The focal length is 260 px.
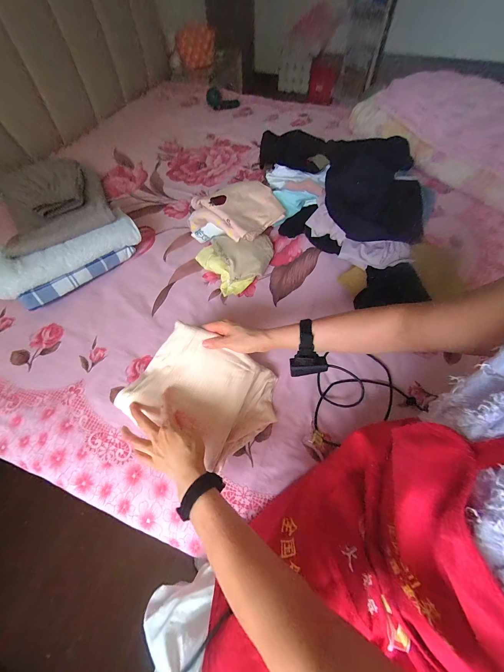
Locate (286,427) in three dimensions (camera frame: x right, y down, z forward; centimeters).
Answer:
(7.2, 19.2, 55.0)

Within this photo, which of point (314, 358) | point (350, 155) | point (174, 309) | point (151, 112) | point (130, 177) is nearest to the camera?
point (314, 358)

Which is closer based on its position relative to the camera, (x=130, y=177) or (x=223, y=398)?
(x=223, y=398)

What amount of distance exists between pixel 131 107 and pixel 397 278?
1.417m

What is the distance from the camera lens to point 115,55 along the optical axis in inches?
44.37

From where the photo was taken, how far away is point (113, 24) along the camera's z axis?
1056mm

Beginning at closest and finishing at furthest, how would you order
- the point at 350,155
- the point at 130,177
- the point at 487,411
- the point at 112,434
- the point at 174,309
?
the point at 487,411
the point at 112,434
the point at 174,309
the point at 350,155
the point at 130,177

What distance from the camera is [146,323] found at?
670 millimetres

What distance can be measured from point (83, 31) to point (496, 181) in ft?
5.314

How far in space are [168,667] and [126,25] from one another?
187.7 centimetres

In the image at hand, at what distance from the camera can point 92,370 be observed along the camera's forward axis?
612mm

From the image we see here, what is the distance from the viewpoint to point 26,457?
52.6cm

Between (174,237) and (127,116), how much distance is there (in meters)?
0.887

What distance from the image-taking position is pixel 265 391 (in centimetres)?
57.3

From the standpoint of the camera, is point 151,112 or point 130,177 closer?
point 130,177

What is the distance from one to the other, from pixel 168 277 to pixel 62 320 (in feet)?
0.954

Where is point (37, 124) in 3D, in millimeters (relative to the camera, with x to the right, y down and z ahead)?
(-818, -807, 1005)

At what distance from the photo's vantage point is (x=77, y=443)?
0.527 m

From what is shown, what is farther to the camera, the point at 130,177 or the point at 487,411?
the point at 130,177

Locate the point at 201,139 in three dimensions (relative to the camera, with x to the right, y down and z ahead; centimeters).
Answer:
(-23.3, -91.2, 122.3)

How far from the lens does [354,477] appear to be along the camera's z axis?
402mm

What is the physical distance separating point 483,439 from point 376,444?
0.232 m

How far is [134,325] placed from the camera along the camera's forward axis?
665mm
